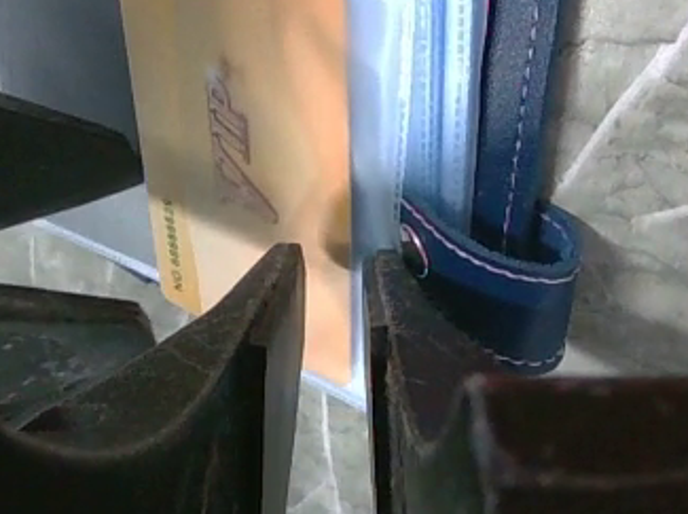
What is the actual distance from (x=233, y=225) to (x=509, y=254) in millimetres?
60

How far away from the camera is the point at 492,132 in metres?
0.125

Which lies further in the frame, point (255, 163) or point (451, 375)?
point (255, 163)

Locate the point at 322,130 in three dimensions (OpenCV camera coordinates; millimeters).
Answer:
(-4, -22, 141)

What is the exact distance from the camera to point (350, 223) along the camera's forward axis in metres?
0.148

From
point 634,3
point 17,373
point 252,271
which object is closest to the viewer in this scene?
point 634,3

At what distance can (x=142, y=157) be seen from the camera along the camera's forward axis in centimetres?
17.7

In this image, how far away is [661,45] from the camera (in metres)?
0.109

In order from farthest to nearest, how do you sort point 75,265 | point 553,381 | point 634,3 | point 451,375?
point 75,265
point 634,3
point 451,375
point 553,381

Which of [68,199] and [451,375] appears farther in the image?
[68,199]

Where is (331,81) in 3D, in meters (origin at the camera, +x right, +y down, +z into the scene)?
(-0.002, -0.029, 0.135)

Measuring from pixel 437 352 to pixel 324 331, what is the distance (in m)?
0.074

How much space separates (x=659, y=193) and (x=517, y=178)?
0.069 ft

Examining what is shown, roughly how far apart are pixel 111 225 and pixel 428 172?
0.357 feet

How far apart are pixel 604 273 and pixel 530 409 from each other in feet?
0.333

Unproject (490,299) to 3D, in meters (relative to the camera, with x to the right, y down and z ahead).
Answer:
(0.022, 0.006, 0.125)

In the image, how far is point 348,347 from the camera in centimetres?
16.6

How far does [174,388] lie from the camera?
8.7 centimetres

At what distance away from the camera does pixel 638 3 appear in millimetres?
109

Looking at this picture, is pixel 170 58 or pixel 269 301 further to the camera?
pixel 170 58

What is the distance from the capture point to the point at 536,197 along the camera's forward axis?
0.431 feet

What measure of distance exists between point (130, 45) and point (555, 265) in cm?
9.3

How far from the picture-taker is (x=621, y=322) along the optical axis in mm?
135
